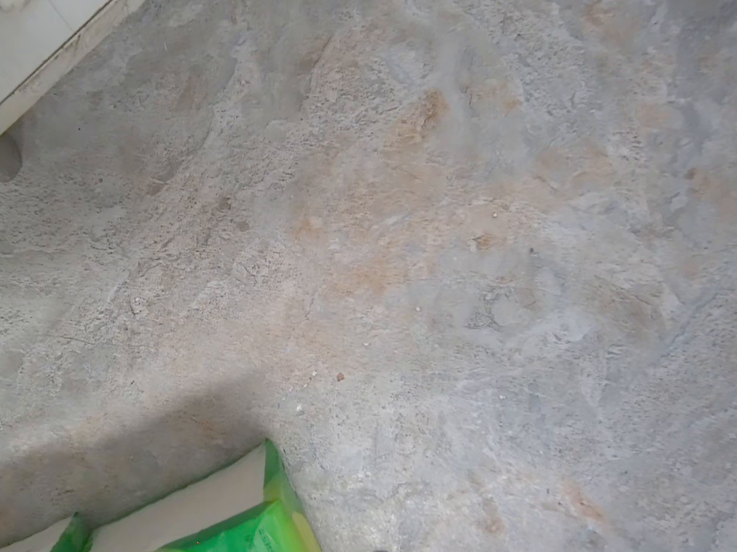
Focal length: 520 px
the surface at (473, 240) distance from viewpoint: 26.0 cm.
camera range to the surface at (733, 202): 28.4 cm.
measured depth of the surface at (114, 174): 22.3 cm.
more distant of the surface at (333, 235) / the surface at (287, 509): The surface at (333, 235).
